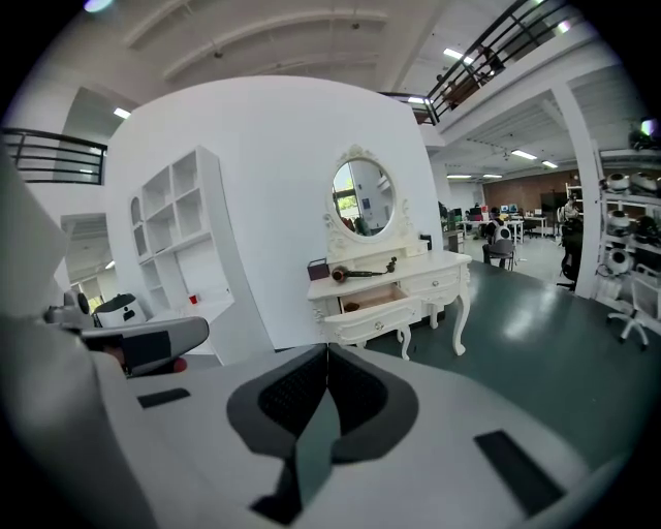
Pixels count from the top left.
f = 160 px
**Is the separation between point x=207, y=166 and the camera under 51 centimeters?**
No

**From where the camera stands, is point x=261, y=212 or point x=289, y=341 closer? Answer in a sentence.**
It looks like point x=261, y=212 is nearer.

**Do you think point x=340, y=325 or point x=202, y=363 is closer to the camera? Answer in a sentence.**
The nearer one is point x=340, y=325.

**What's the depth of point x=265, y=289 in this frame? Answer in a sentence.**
That's 120.9 centimeters.

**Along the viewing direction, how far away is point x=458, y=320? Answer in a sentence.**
It's 85.9 centimeters away.

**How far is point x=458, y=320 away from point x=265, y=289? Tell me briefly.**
Somewhere around 145.0 centimeters.

